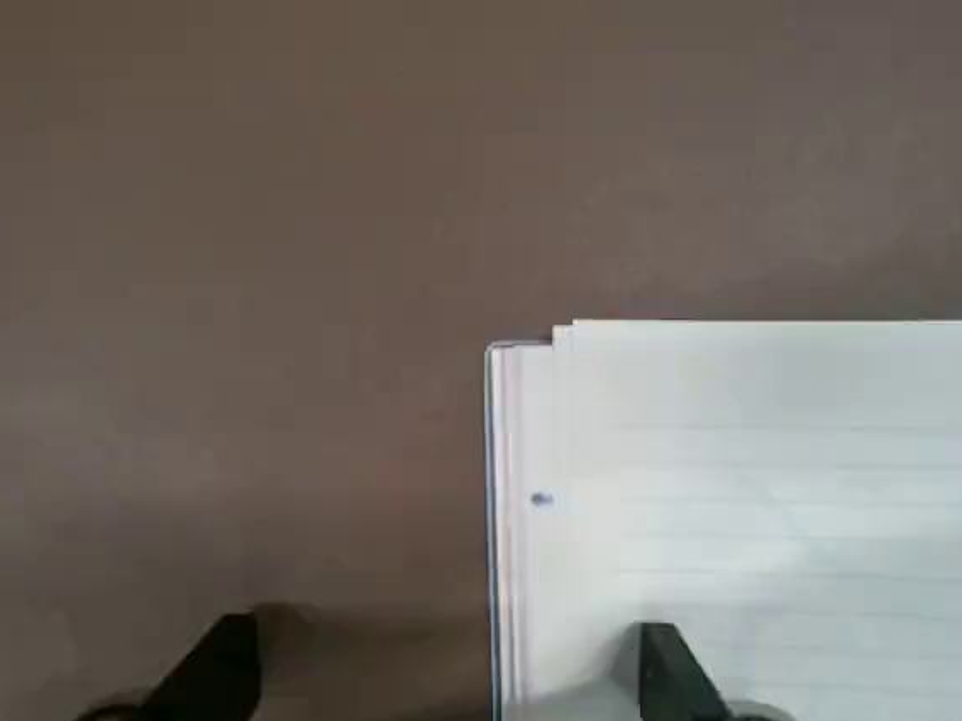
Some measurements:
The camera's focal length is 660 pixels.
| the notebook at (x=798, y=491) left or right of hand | right |
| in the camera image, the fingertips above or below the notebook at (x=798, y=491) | below |
